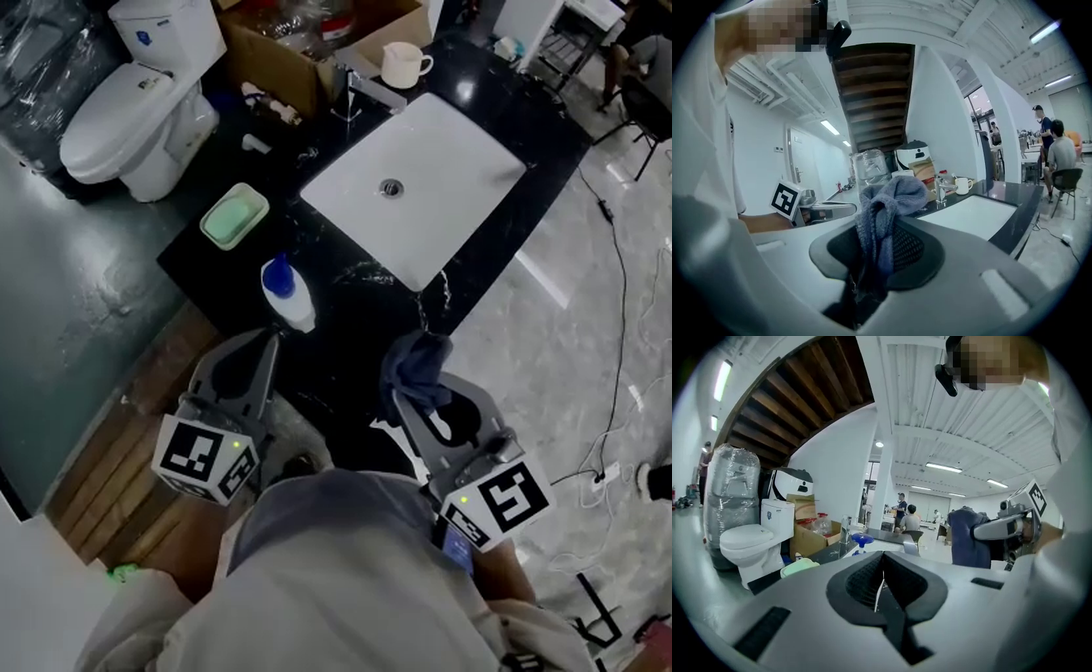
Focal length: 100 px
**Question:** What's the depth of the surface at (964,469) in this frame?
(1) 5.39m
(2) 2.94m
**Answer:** (2) 2.94m

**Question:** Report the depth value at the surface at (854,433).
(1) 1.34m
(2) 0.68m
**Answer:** (1) 1.34m

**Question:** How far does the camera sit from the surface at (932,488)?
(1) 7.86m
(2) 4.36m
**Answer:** (2) 4.36m

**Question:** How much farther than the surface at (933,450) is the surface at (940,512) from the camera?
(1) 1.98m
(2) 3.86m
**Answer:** (1) 1.98m

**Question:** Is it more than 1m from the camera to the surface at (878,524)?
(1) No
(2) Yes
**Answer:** (2) Yes

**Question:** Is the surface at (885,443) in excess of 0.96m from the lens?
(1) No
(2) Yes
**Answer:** (2) Yes

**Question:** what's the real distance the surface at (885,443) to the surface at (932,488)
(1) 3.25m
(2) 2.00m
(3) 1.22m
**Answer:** (1) 3.25m

